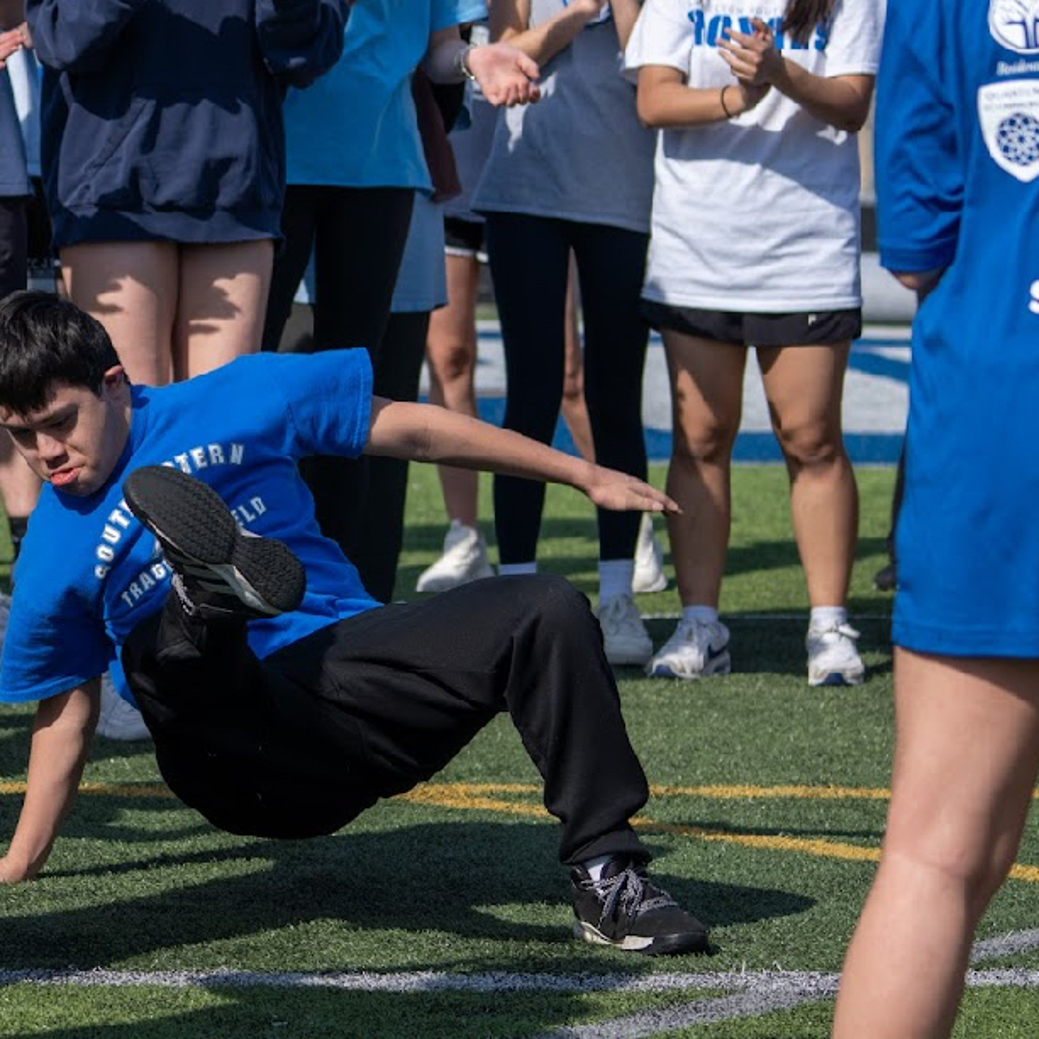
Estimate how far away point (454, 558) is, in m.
17.61
